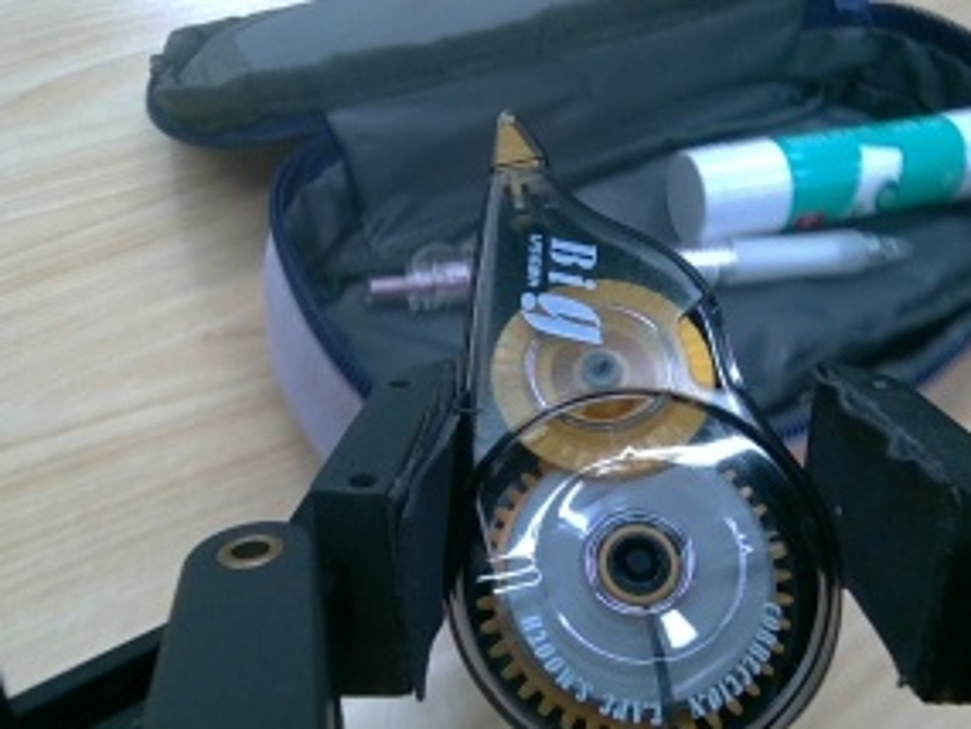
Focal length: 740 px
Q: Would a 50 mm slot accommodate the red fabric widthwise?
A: I'd need a view that shows the red fabric, and this one doesn't.
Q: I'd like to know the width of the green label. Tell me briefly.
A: The green label: about 23 mm.
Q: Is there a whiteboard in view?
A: Nope.
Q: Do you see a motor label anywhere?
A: Nope.
